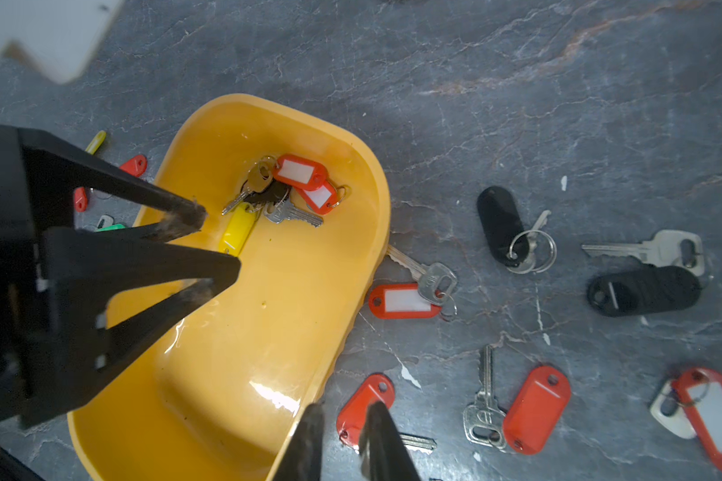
Does moving the yellow tag seen at x=242, y=220 to where the red-tagged key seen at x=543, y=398 is mean moving it farther from the camera or closer to the camera?
[A] farther
[B] closer
[B] closer
From the camera's view, to reach the labelled red tag seen at x=376, y=389, which way must the red-tagged key travel horizontally?
[A] left
[B] right
[A] left
which way does the red-tagged key need to move to get to the yellow tag seen at x=242, y=220? left or right?
[A] right
[B] left
[B] left
If the red-tagged key is your reference, is the yellow tag seen at x=242, y=220 up or down in this image?
[A] down
[B] up
[B] up
relative to the yellow tag seen at x=242, y=220, is the labelled red tag seen at x=376, y=389 down or up in the photo
[A] down
[B] up
[A] down
